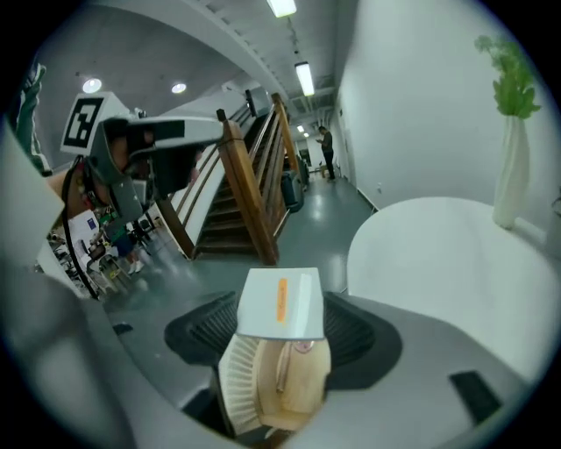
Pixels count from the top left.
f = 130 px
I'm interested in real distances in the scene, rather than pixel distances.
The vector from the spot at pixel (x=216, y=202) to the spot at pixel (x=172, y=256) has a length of 1.37m.
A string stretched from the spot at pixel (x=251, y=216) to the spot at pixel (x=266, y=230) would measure 0.18m.
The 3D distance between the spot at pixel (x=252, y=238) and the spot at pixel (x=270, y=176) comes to 0.78m.
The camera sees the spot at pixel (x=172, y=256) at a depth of 2.04m.
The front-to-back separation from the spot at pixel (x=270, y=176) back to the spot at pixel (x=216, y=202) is 0.57m.
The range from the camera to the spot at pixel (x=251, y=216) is 1.06m.
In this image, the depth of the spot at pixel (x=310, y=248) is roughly 1.39m.
